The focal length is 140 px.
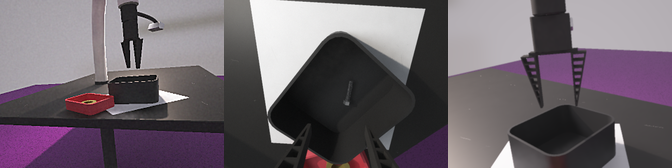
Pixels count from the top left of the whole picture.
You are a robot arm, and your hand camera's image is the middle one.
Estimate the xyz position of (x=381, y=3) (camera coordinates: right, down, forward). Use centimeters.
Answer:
(7.1, -12.6, 22.0)

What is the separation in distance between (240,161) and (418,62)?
467 mm

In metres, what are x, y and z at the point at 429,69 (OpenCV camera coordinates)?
(0.170, -0.026, 0.257)

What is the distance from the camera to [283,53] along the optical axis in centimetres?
25.3

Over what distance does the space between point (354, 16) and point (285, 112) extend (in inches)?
7.98

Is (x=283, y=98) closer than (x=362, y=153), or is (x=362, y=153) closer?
(x=283, y=98)

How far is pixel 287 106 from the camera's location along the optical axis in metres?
0.270

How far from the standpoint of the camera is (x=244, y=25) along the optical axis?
0.777 ft

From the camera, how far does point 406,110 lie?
20.4 cm

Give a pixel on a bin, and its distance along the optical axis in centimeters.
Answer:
[329,93], 27.7 centimeters

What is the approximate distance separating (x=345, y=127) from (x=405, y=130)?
0.132 m

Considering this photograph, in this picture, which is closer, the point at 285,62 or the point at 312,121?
the point at 285,62

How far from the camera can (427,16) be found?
22.5cm

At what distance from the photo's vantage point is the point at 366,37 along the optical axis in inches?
9.40

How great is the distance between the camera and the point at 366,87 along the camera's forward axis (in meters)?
0.270

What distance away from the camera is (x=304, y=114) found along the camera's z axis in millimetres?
289

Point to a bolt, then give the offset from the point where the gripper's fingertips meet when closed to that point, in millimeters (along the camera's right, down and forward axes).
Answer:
(349,94), offset (22, -34, 98)

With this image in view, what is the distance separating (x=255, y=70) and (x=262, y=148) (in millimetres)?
194

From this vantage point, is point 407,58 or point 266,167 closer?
point 407,58
